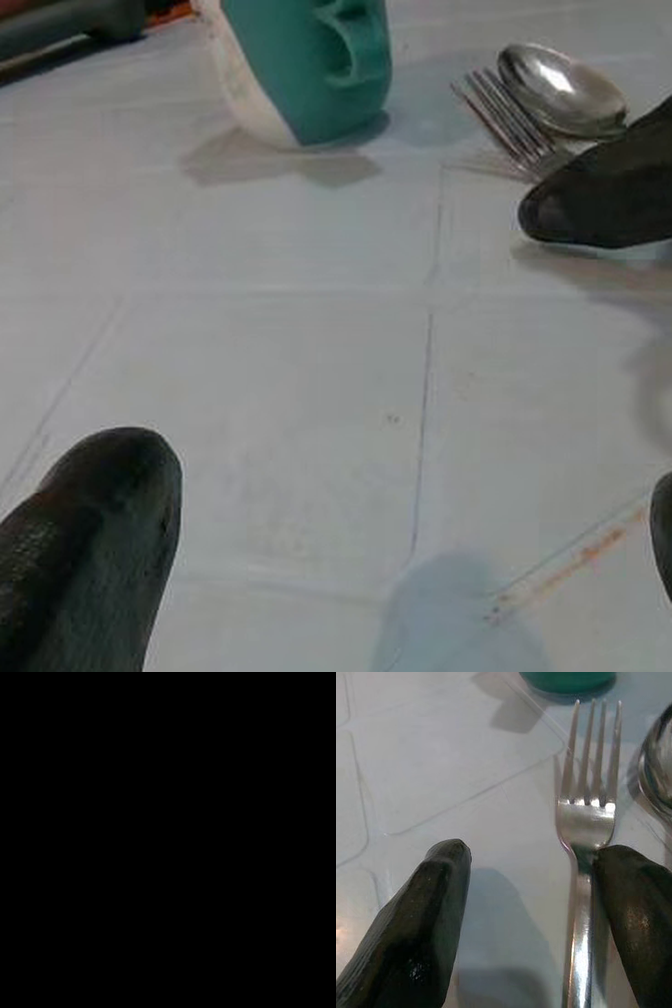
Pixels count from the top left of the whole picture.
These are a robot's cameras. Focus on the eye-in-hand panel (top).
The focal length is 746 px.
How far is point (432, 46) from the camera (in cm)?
44.2
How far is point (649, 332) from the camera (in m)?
0.194
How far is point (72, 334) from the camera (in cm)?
25.0
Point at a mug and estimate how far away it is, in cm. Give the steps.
Position in the image: (300, 62)
Endpoints: (218, 72), (392, 72)
Apparent size = 392 − 218 = 174 px
Actual size ≈ 7.5 cm
Depth = focal length × actual size / apparent size = 746 × 7.5 / 174 = 32.2 cm
